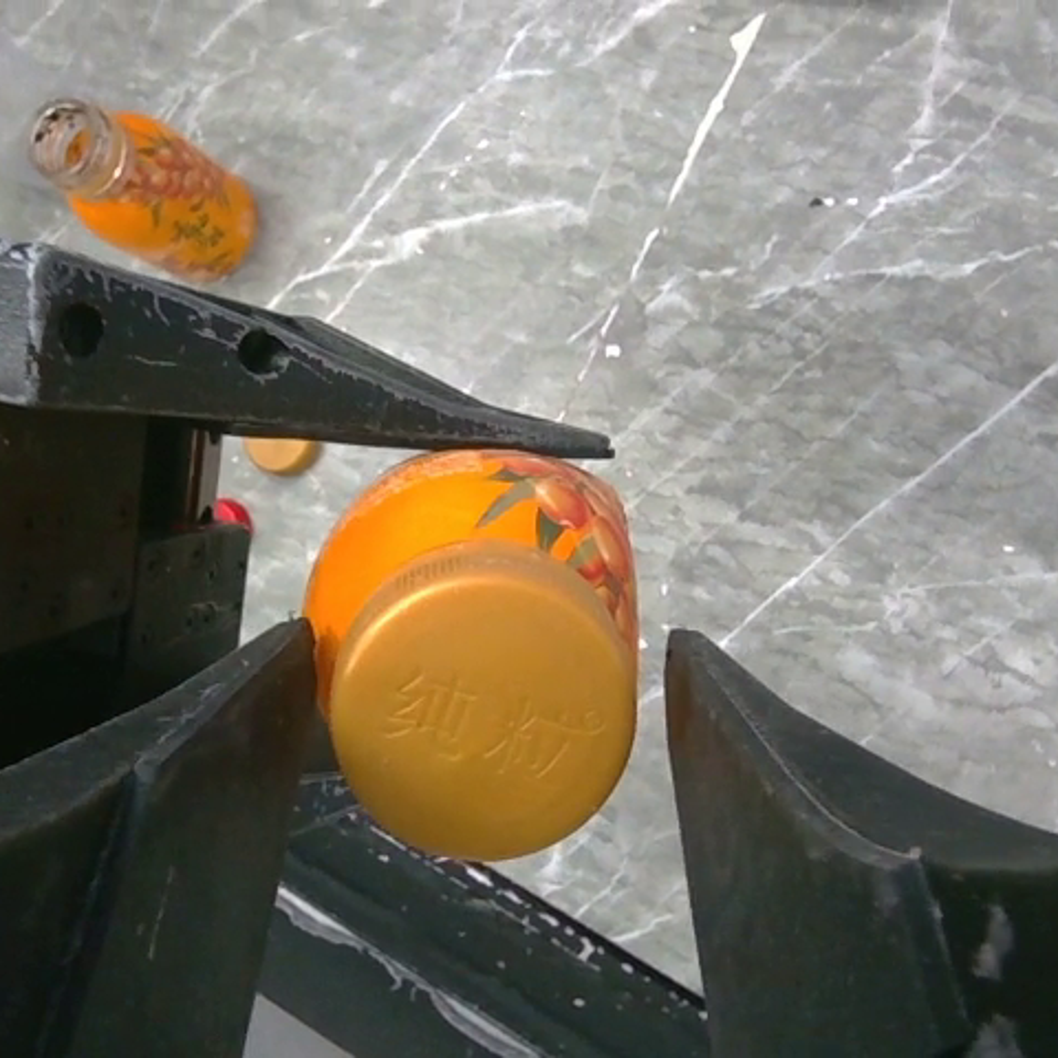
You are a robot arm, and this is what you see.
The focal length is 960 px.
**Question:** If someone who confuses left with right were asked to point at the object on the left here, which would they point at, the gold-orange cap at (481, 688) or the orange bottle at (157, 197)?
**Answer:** the gold-orange cap

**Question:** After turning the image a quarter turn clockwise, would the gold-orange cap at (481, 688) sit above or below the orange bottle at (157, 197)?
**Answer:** below

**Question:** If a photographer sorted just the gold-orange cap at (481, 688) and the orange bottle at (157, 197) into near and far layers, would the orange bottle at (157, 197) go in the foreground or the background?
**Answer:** the background

